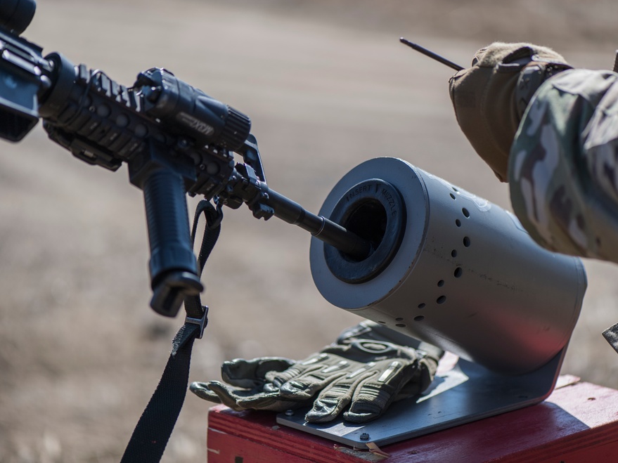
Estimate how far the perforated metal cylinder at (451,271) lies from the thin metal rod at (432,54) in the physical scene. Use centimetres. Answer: 22.1 centimeters.
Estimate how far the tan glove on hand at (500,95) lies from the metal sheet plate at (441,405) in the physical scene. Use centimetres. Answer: 32.0 centimeters.
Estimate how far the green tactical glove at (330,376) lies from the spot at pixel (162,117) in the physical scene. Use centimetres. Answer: 36.7 centimeters.
